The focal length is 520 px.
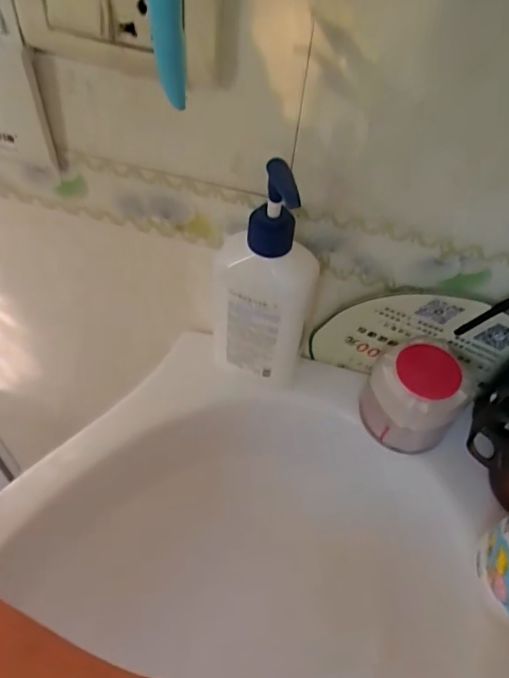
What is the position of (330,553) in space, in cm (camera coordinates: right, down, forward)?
(6.8, 19.2, 46.9)

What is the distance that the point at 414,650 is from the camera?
0.46 meters

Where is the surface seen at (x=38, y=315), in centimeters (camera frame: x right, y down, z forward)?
(-22.4, -2.4, 54.4)

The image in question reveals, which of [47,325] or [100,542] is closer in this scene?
[100,542]

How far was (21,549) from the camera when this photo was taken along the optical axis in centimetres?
39.4

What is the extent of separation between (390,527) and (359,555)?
3.8 centimetres

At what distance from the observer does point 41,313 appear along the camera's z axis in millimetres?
540

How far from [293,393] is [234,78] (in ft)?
0.84

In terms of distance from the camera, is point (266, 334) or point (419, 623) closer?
point (266, 334)

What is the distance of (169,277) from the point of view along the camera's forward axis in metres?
0.47

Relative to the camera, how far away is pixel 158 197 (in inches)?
14.85

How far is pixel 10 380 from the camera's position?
2.222 feet

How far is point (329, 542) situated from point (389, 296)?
0.23m

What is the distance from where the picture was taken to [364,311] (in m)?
0.41

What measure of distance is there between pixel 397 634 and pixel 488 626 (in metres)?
0.08

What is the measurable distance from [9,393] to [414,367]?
1.789ft

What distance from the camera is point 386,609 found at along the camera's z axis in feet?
1.53

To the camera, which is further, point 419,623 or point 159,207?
point 419,623

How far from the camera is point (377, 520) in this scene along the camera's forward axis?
46.4 centimetres

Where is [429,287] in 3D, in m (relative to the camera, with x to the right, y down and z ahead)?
(0.126, -0.037, 0.377)

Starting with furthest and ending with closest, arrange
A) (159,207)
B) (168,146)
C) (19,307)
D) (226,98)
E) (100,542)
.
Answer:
(19,307) > (100,542) > (159,207) > (168,146) > (226,98)

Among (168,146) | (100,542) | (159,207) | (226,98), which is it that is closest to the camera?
(226,98)

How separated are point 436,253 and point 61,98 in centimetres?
27.1
